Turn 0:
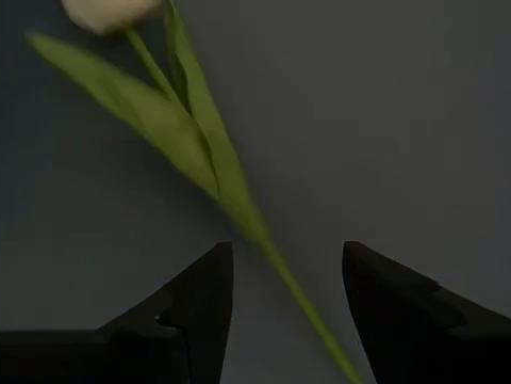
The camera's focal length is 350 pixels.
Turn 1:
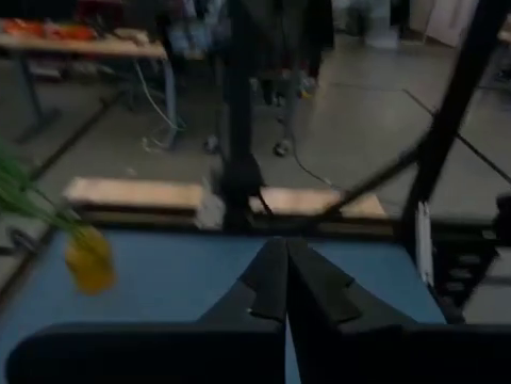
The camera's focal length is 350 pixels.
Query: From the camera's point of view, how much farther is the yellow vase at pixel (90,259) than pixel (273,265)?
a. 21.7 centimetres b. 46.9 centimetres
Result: b. 46.9 centimetres
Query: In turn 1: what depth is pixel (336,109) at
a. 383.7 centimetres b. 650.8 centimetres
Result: a. 383.7 centimetres
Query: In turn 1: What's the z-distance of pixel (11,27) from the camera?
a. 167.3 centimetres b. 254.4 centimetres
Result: b. 254.4 centimetres
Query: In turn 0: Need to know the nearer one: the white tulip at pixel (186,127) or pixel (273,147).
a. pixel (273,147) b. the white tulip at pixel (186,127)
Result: b. the white tulip at pixel (186,127)
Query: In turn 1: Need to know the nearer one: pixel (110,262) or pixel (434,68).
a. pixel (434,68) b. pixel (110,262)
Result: b. pixel (110,262)
